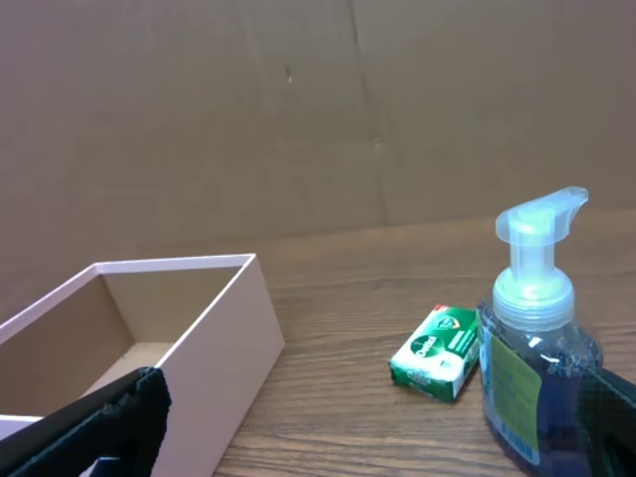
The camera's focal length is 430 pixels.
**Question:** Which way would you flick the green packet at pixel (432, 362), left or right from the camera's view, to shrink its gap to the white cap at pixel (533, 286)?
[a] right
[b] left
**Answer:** a

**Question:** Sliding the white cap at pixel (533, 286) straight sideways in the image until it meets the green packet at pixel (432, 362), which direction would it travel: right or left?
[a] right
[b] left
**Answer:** b

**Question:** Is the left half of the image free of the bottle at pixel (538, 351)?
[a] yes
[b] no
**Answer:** a

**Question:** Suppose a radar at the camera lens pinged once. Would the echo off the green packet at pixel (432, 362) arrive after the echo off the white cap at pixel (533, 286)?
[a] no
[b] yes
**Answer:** b

